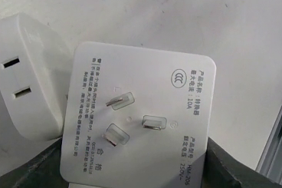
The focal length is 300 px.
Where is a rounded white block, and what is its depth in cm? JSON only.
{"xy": [25, 85], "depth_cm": 11.5}
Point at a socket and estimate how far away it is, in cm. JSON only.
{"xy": [137, 124], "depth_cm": 12.1}
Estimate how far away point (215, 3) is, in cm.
34.1
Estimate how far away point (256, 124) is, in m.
0.36
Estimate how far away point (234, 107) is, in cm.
33.4
